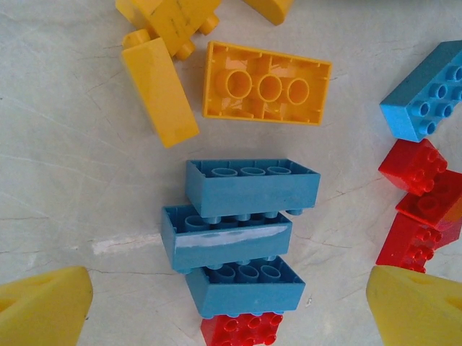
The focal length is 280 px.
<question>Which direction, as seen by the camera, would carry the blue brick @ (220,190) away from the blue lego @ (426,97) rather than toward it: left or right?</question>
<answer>left</answer>
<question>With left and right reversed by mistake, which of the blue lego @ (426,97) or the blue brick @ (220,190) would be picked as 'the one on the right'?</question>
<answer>the blue brick</answer>
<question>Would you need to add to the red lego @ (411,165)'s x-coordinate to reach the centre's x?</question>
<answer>no</answer>
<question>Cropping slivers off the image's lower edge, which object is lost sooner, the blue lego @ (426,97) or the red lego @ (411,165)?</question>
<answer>the red lego</answer>
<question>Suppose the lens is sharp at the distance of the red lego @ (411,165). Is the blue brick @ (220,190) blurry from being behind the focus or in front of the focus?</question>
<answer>in front of the focus</answer>
